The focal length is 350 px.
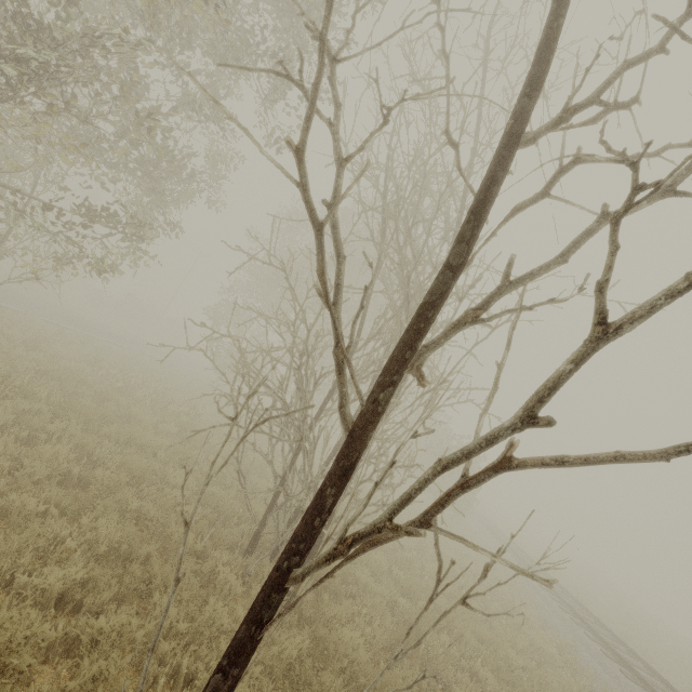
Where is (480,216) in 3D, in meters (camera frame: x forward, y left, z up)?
(2.10, -0.82, 0.78)

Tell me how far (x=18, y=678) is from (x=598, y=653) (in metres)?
14.7

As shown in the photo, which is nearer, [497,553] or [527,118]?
[527,118]

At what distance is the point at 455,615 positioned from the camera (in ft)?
26.1

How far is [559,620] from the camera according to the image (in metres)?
12.6

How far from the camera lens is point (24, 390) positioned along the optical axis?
7859 millimetres

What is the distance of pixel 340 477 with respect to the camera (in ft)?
6.40

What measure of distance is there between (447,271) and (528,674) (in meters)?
10.3

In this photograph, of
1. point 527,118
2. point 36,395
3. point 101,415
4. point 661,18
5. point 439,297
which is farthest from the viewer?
point 101,415

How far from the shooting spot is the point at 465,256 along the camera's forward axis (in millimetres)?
2062

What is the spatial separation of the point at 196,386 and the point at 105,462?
14908mm

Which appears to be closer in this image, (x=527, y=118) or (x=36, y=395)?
(x=527, y=118)

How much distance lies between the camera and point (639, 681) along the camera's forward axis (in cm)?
981

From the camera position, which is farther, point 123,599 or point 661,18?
point 123,599

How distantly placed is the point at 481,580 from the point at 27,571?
500 centimetres

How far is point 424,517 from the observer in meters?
1.69

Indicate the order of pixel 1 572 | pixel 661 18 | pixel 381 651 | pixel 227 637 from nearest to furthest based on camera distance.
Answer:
pixel 661 18 < pixel 1 572 < pixel 227 637 < pixel 381 651

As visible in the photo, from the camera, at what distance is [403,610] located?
7707 mm
